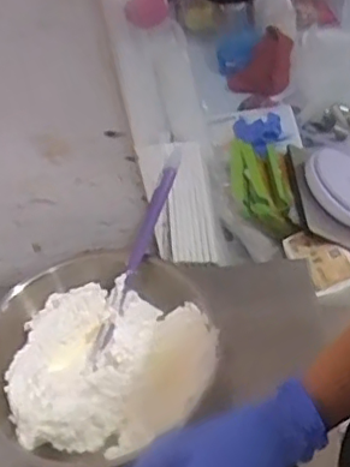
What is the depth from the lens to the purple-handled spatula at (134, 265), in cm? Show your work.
Edges: (180, 150), (92, 368)
True size parallel to the image plane ≈ 23.5 cm
Apparent size = √((180 - 92)² + (368 - 150)²) = 235 px
Focal length ≈ 700 px
Depth = focal length × true size / apparent size = 700 × 23.5 / 235 = 70.0 cm
